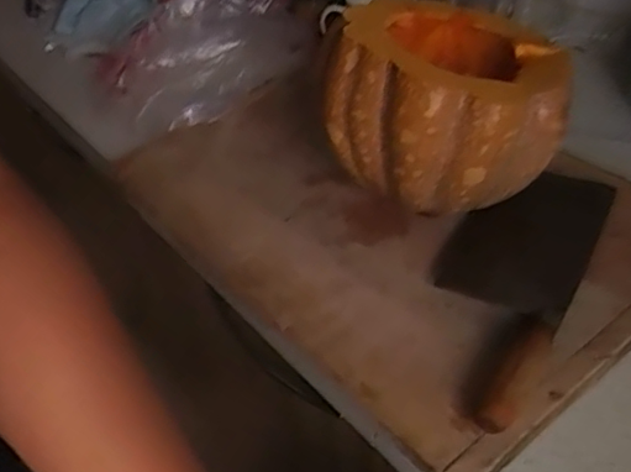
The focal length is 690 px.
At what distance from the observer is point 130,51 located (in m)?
0.879

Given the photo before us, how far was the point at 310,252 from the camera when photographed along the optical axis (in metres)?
0.612

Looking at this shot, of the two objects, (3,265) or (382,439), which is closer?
(3,265)

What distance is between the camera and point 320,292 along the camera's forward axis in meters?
0.574

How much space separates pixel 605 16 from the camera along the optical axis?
85.5 centimetres

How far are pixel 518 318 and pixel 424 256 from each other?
0.102 metres

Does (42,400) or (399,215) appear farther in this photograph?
(399,215)

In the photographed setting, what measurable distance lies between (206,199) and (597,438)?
398mm

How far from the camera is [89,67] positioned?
970 millimetres

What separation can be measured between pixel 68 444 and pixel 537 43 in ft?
1.531

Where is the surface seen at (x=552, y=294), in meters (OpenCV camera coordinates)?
(0.182, 0.045, 0.540)

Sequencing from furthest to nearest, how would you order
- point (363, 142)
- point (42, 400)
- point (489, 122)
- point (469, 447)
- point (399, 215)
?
1. point (399, 215)
2. point (363, 142)
3. point (489, 122)
4. point (469, 447)
5. point (42, 400)

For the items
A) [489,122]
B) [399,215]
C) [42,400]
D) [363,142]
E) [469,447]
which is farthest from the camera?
[399,215]

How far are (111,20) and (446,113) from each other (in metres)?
0.641

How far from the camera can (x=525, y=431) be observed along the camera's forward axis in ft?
1.529

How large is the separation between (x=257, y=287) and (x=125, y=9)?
0.578 meters

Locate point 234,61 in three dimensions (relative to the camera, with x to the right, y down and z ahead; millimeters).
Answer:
(-97, -206, 818)

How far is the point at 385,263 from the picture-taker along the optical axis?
58.8 cm

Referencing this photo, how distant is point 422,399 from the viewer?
0.488 meters

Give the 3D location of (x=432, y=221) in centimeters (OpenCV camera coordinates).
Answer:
(10.4, -1.2, 62.0)

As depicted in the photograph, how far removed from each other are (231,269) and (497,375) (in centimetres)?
24.5

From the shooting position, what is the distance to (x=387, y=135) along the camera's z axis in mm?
536
